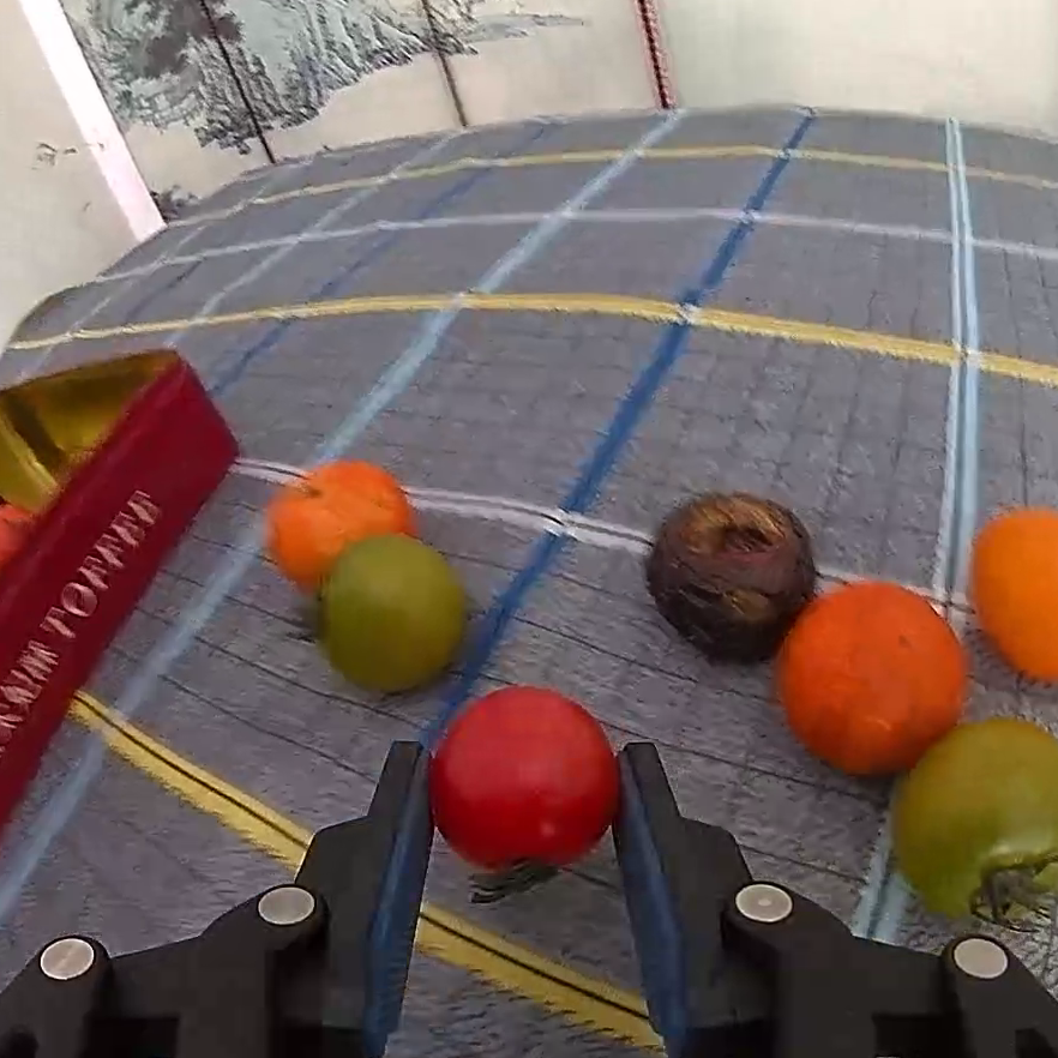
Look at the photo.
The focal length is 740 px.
> Suppose a hand passes sideways just in front of the lens, blocking the dark fruit at (727, 569) earlier than the green fruit at (394, 596). From which side, left or right, did it enter?
Right
> Scanning the image right to left, which of the dark fruit at (727, 569) or the red fruit at (521, 769) would the arm reach last?
The red fruit
> If a radar at the camera scanned the scene, which of the red fruit at (521, 769) or the green fruit at (394, 596) would give the shorter echo delay?
The red fruit
